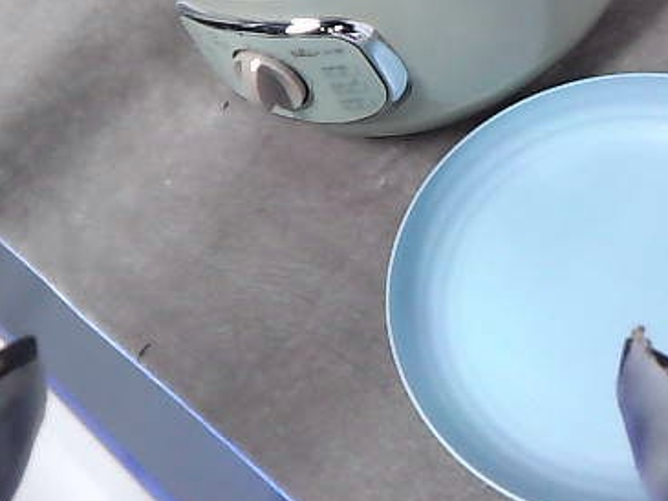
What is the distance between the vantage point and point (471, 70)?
37.7cm

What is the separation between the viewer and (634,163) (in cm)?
38.3

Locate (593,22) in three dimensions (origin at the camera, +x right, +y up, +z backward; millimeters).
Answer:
(127, 111, -397)

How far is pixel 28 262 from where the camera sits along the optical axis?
1.725ft

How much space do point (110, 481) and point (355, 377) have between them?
0.489 feet

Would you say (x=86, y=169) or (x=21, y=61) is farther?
(x=21, y=61)

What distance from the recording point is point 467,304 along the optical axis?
388 millimetres

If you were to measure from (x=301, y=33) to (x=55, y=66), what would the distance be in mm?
311

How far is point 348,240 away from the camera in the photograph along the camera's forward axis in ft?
1.431

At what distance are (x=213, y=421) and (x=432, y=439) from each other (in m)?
0.117

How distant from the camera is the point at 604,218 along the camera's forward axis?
37.8 cm

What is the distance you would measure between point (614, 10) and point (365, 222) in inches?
6.74

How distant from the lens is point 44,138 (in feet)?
1.867

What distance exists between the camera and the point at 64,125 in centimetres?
56.7

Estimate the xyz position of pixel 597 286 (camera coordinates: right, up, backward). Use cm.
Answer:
(11.7, -1.6, -36.8)

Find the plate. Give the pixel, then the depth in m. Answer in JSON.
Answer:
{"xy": [650, 295], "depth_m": 0.357}

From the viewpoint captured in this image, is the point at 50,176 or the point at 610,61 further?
the point at 50,176

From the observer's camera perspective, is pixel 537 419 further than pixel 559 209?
No
